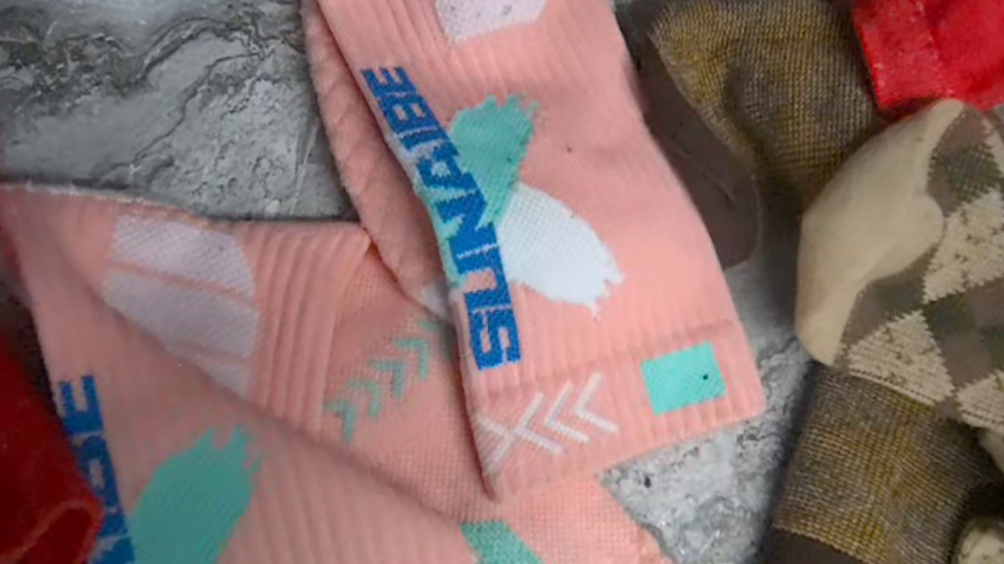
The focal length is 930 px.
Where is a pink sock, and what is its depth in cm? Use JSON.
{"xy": [520, 197], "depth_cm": 23.9}
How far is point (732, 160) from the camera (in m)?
0.266
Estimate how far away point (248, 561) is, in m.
0.202
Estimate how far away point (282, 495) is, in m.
0.205
